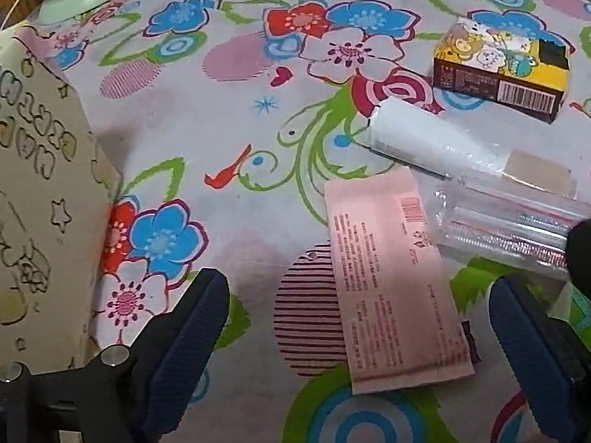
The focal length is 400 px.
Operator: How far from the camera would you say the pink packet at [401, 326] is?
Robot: 5.0 inches.
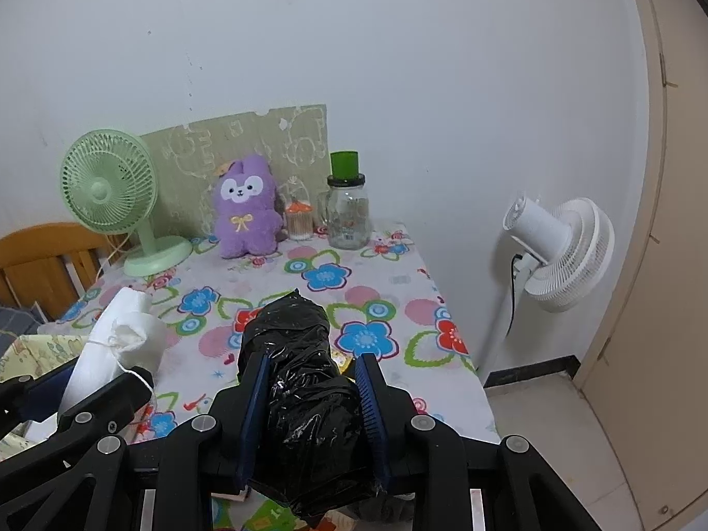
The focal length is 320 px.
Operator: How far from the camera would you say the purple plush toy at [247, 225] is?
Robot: 24.3 inches.
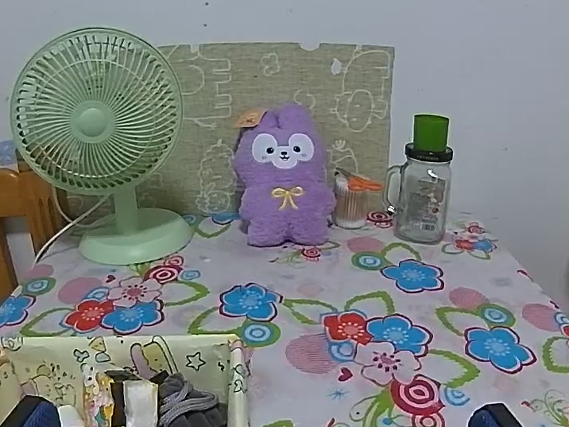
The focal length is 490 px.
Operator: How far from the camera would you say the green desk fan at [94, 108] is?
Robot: 21.0 inches.
